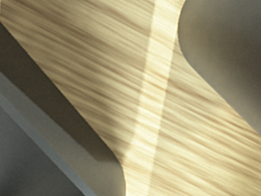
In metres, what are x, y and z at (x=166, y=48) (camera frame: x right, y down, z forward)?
(0.012, -0.017, 0.099)

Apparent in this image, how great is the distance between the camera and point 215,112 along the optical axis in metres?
0.107

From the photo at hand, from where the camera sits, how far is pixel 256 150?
0.368 ft

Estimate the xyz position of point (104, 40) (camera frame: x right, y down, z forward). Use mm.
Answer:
(-9, -20, 98)

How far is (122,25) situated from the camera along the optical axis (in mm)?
96

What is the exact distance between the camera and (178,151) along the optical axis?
11.2 centimetres

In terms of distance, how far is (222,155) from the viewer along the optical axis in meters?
0.113

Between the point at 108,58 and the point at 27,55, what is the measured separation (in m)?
0.028

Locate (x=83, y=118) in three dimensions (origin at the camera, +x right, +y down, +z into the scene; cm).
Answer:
(-1.8, 0.8, 10.7)

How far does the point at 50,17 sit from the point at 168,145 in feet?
0.209

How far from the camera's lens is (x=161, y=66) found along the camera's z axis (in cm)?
10.1

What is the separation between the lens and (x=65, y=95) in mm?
104

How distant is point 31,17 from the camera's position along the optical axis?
0.095 m

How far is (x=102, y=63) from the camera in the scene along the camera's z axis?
0.330 ft
